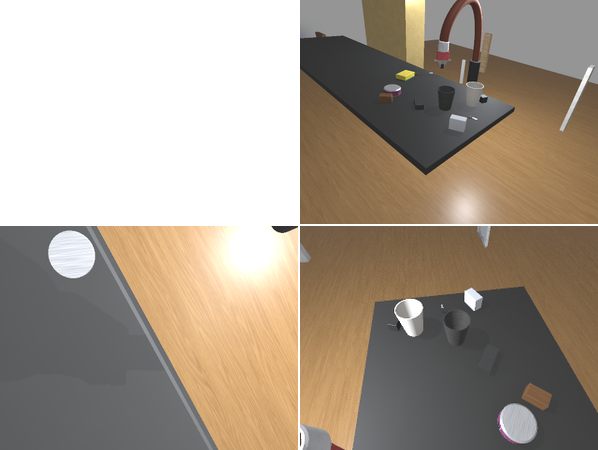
Input: Depth reading at the coin at (71, 254)? Round it.
Output: around 0.18 m
Input: what is distance of the spot at (246, 326) to the camera
Round it.
Output: around 1.04 m
Input: In this image, which is closer: the spot at (15, 368) or the spot at (268, 299)?
Output: the spot at (15, 368)
Input: Of the two, the spot at (137, 435) and the spot at (272, 429), which is closest to the camera?
Output: the spot at (137, 435)
Input: So how far away from us is the spot at (14, 340) in this picture? Round it.
Output: around 0.19 m
Input: What depth does the camera see the spot at (81, 355) at? Round it.
Output: around 0.19 m
Input: If you stretched a string from the spot at (15, 368) straight to the coin at (71, 254), how long would it be? Round it.
Output: around 0.08 m
